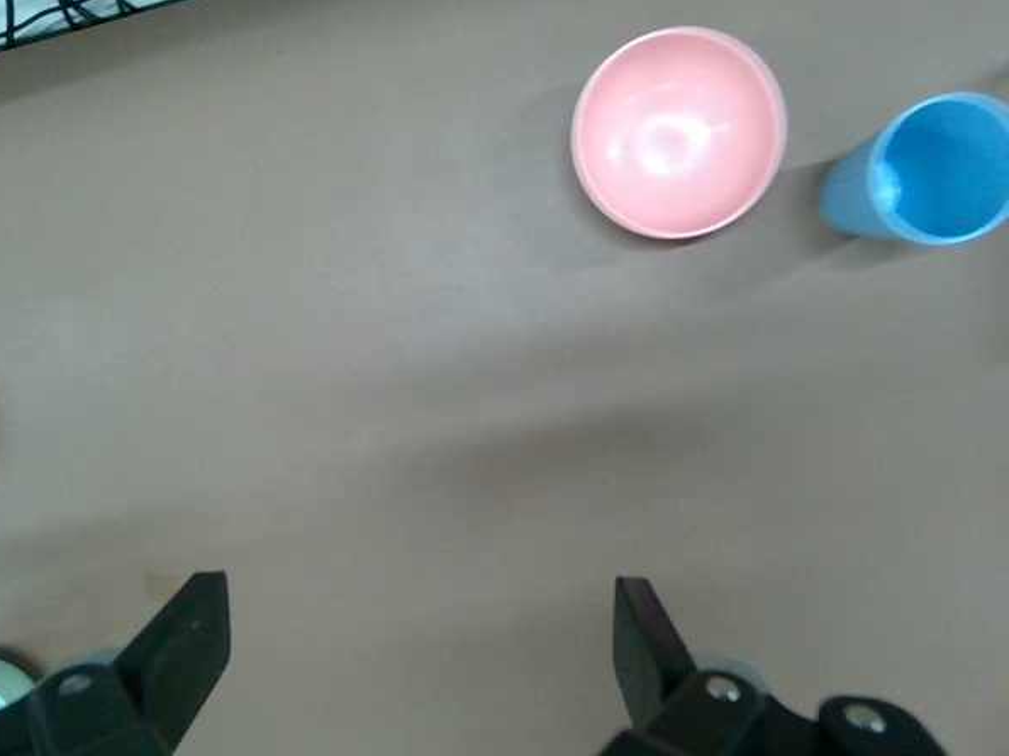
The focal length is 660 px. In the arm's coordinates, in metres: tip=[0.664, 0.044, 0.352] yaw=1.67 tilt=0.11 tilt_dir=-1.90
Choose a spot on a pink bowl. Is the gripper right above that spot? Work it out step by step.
Pink bowl: pixel (679, 131)
Going straight down, the gripper lands at: (499, 397)
Gap right in the picture ≈ 0.131 m
Gap up in the picture ≈ 0.195 m
Picture right, in the arm's axes = (cos(yaw), sin(yaw)) = (cos(1.67), sin(1.67)) = (-0.099, 0.995)
Picture up, in the arm's axes = (-sin(yaw), cos(yaw)) = (-0.995, -0.099)
Move = gap right * picture right + gap up * picture up = 0.131 * (-0.099, 0.995) + 0.195 * (-0.995, -0.099) = (-0.207, 0.111) m
New position = tip + move = (0.664, 0.044) + (-0.207, 0.111) = (0.457, 0.155) m
Distance to move = sqrt((-0.207)^2 + 0.111^2) = 0.235 m
Lined up (within 0.02 m)? 0.235 >= 0.02, so no
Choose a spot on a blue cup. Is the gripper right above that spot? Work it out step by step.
Blue cup: pixel (925, 170)
Going straight down, the gripper lands at: (499, 397)
Gap right in the picture ≈ 0.285 m
Gap up in the picture ≈ 0.159 m
Picture right, in the arm's axes = (cos(yaw), sin(yaw)) = (cos(1.67), sin(1.67)) = (-0.099, 0.995)
Picture up, in the arm's axes = (-sin(yaw), cos(yaw)) = (-0.995, -0.099)
Move = gap right * picture right + gap up * picture up = 0.285 * (-0.099, 0.995) + 0.159 * (-0.995, -0.099) = (-0.186, 0.268) m
New position = tip + move = (0.664, 0.044) + (-0.186, 0.268) = (0.478, 0.312) m
Distance to move = sqrt((-0.186)^2 + 0.268^2) = 0.326 m
Lined up (within 0.02 m)? 0.326 >= 0.02, so no
